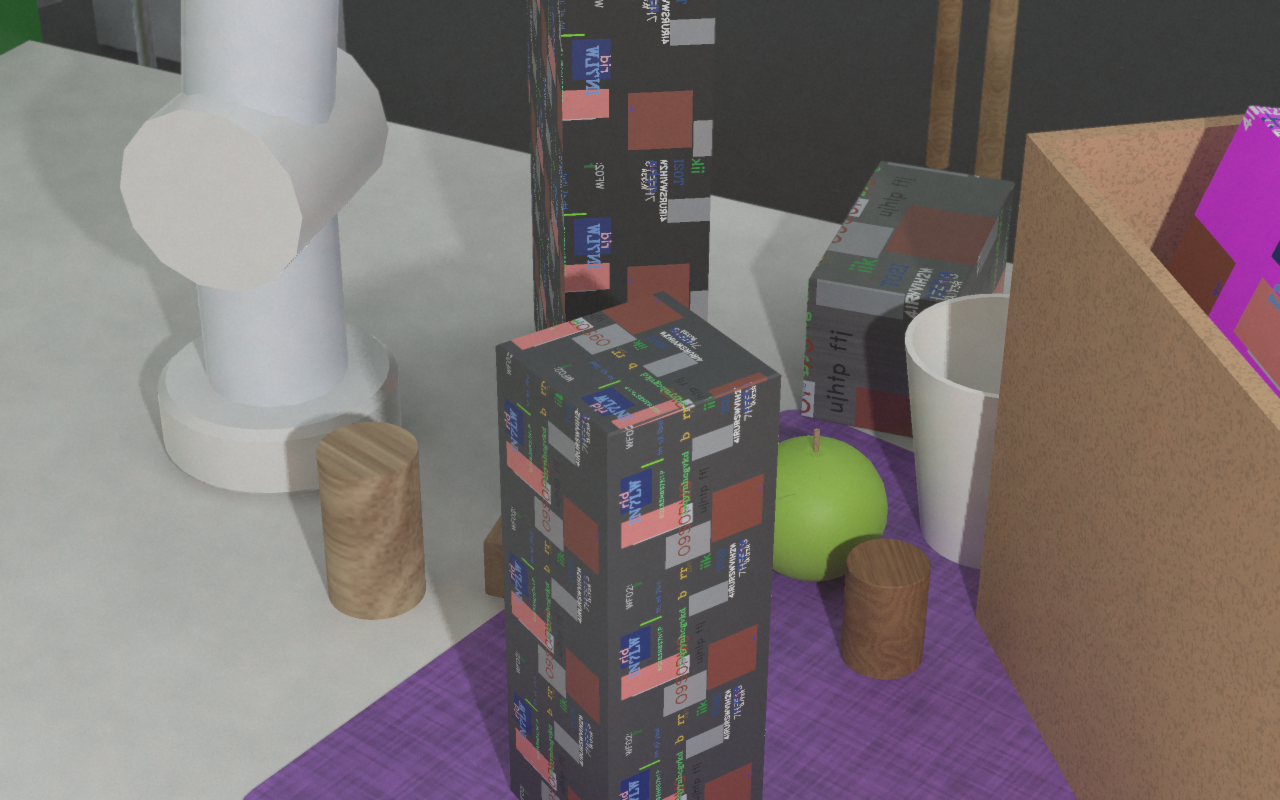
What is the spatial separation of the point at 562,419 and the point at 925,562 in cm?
22.9

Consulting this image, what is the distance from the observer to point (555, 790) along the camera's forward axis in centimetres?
79.3

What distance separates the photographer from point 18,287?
3.801 feet

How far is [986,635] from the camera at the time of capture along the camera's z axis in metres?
0.91

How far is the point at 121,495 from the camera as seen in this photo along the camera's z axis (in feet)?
3.27

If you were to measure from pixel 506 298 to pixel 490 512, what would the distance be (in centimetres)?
19.5

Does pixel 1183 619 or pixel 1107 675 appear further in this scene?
pixel 1107 675

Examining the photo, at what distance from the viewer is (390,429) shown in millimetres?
912

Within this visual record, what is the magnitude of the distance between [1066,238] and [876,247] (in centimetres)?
26.3

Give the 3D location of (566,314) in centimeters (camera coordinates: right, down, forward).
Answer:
(-3.0, -3.5, 90.9)

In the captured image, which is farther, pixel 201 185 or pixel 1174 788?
pixel 201 185

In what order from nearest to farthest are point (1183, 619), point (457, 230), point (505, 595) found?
point (1183, 619), point (505, 595), point (457, 230)

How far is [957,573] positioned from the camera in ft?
3.11

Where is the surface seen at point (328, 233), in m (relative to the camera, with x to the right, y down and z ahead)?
(-0.136, -0.073, 0.971)

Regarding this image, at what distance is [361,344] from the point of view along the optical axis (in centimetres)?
104.1

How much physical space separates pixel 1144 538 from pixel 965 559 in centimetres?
21.3

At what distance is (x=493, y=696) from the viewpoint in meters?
0.88
